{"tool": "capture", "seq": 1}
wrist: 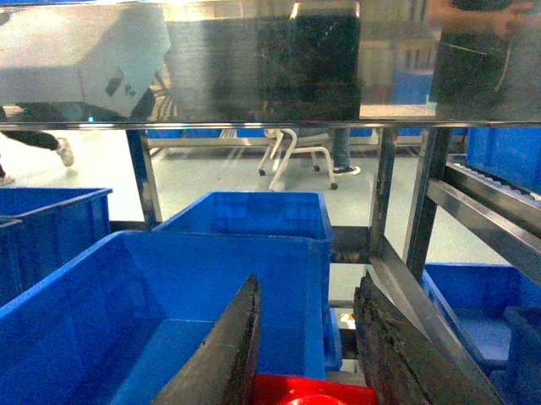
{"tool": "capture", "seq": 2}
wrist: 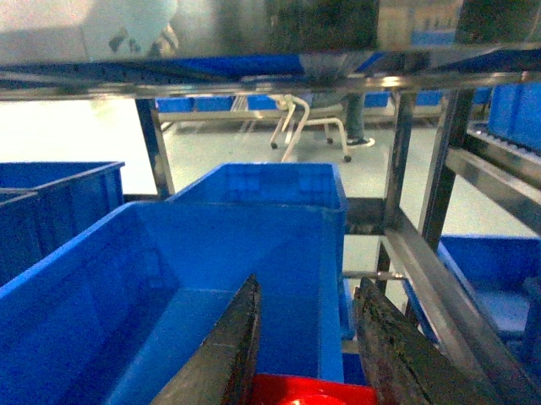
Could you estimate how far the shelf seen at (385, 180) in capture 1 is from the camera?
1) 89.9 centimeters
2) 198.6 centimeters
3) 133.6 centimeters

1

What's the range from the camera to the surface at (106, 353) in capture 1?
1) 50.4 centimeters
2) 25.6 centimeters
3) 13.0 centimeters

1

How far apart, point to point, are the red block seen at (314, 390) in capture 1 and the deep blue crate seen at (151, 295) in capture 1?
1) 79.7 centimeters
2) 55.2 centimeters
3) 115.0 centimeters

2

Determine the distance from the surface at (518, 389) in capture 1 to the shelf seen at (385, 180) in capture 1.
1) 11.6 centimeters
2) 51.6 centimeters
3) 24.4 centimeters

2

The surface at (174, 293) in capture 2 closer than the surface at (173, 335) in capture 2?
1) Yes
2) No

2

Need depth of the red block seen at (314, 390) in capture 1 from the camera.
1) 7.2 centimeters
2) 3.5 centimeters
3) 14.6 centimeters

1

